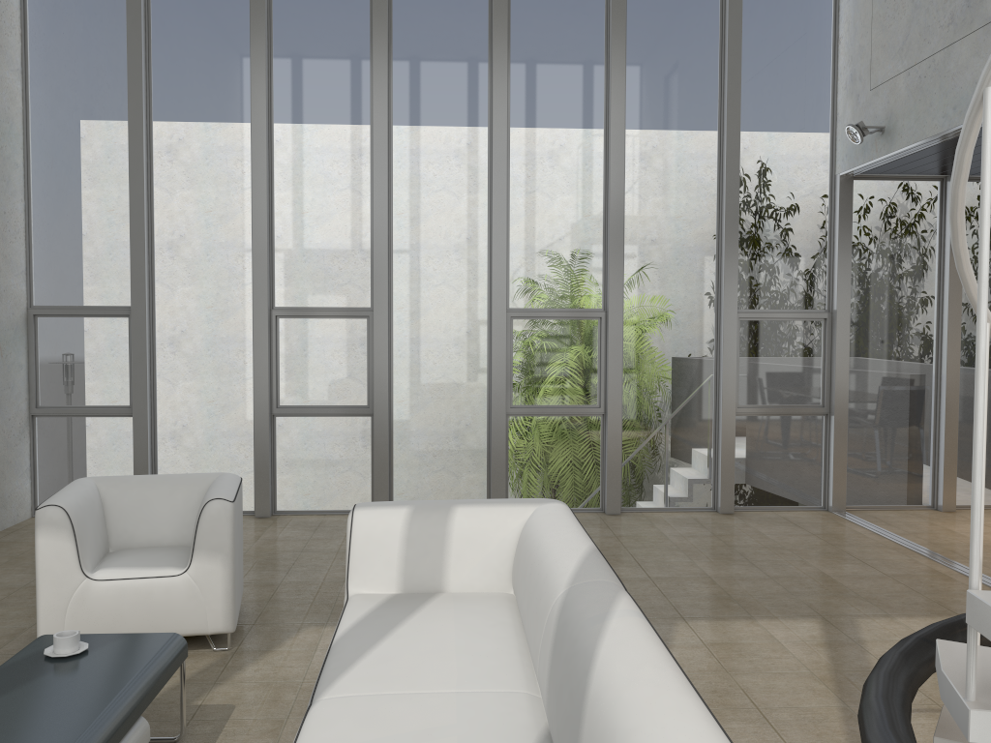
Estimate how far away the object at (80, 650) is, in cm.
281.1
